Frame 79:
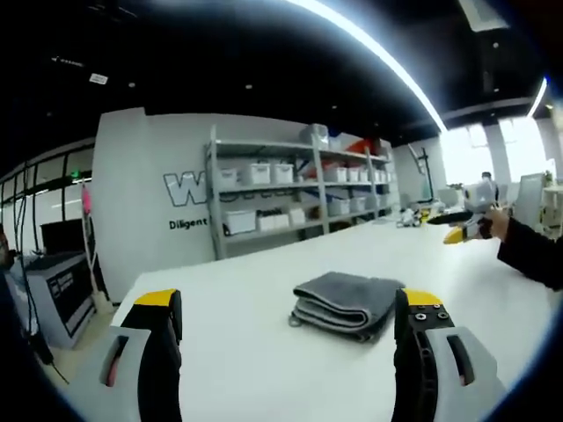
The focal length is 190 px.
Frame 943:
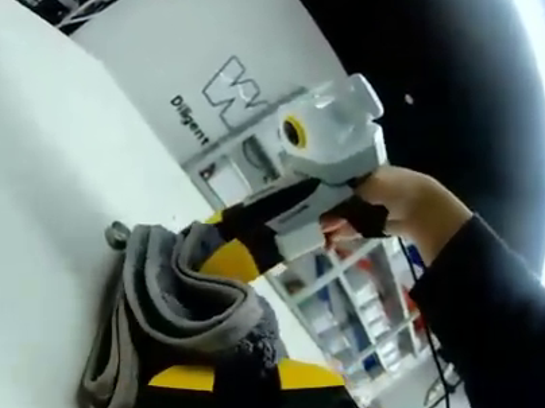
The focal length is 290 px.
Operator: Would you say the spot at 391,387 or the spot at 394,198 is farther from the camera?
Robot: spot at 391,387
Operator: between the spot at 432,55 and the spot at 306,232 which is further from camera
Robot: spot at 432,55
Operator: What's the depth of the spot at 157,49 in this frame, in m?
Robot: 2.13
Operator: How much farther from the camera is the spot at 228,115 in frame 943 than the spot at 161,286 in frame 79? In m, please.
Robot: 2.04
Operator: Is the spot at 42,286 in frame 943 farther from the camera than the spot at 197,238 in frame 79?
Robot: no
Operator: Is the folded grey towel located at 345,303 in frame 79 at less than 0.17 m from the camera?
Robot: no
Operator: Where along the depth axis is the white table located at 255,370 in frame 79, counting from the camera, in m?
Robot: 0.19
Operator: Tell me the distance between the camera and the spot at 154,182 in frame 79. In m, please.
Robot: 2.00
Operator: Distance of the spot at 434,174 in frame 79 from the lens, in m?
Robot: 4.34
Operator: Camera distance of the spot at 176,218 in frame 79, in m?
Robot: 2.17
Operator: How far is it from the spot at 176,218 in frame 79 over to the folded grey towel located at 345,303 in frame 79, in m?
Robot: 2.44
